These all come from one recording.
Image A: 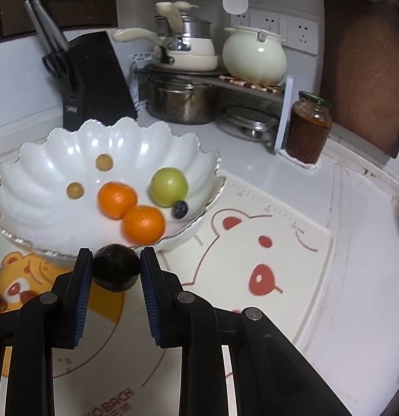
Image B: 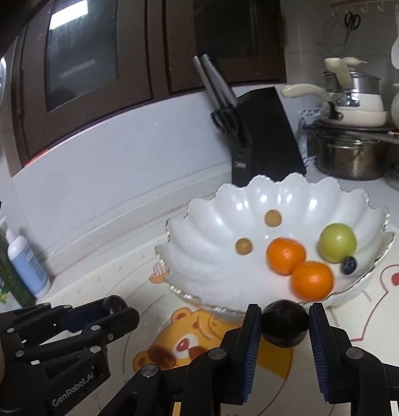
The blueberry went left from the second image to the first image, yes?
yes
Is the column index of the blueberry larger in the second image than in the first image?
yes
